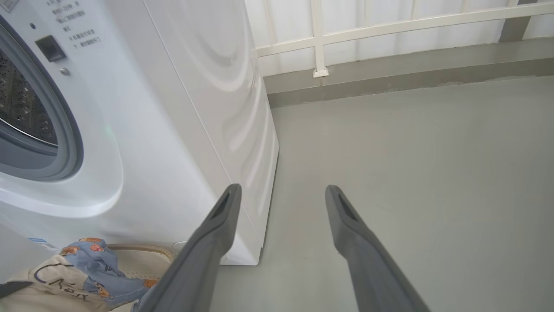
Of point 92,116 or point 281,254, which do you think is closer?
point 92,116

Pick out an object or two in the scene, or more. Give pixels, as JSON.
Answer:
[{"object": "drum", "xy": [21, 104]}]

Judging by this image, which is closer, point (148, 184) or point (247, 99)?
point (148, 184)

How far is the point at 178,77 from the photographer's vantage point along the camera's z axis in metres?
0.231

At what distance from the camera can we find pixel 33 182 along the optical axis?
1.158 feet

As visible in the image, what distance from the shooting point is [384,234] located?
44.3cm

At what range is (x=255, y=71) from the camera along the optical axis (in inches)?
20.60

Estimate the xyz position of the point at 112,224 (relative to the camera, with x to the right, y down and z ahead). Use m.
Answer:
(-0.291, 0.127, 0.377)

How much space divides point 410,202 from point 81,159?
62.3 centimetres

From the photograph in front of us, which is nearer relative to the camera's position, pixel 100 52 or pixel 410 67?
pixel 100 52

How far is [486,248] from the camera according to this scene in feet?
1.234

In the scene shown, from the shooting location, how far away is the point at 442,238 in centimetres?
41.0

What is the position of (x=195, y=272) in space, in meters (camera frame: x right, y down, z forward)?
(-0.023, 0.035, 0.062)

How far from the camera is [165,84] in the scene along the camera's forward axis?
0.698 ft

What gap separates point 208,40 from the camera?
30.1 cm

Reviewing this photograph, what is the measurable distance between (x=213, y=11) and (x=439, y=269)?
575mm

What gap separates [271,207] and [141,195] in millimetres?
326

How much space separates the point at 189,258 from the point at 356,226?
0.057m
